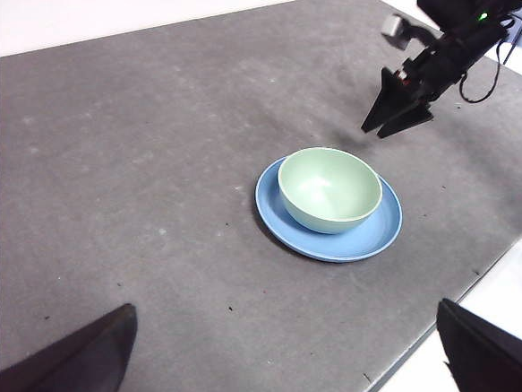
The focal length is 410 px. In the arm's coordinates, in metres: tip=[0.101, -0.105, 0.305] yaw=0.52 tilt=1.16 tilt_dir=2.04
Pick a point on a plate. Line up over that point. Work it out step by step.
Plate: at (354, 243)
Spot straight below the gripper: below the picture
Offset right in the picture ≈ 0.116 m
Offset up in the picture ≈ 0.281 m
Picture right, in the arm's axes = (cos(yaw), sin(yaw)) = (cos(0.52), sin(0.52)) = (0.868, 0.497)
Picture up, in the arm's axes = (-sin(yaw), cos(yaw)) = (-0.497, 0.868)
Move = offset right × picture right + offset up × picture up = 0.116 × (0.868, 0.497) + 0.281 × (-0.497, 0.868) = (-0.039, 0.302) m
Goal = tip + move = (0.101, -0.105) + (-0.039, 0.302) = (0.062, 0.197) m
Length of the move = √((-0.039)² + 0.302²) = 0.305 m
Lined up to begin with (within 0.02 m)? 0.305 ≥ 0.02, so no
